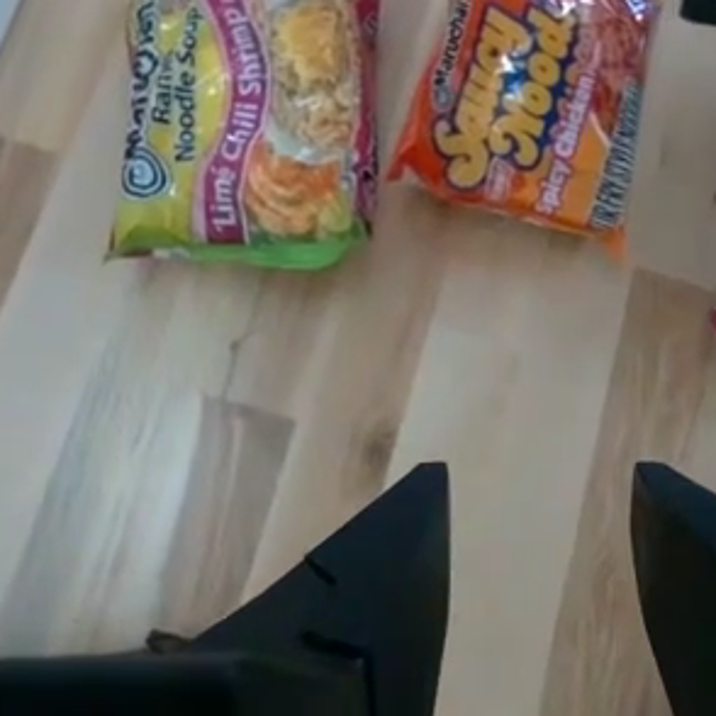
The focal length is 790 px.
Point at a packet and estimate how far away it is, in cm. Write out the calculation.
Pixel: (252, 152)
Edge pixels: (132, 113), (373, 131)
Apparent size = √((373 − 132)² + (131 − 113)²) = 242 px
Real size ≈ 9.7 cm
Depth = focal length × real size / apparent size = 790 × 9.7 / 242 = 31.7 cm
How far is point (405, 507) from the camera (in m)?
0.089
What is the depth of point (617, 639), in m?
0.344
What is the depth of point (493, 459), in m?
0.351
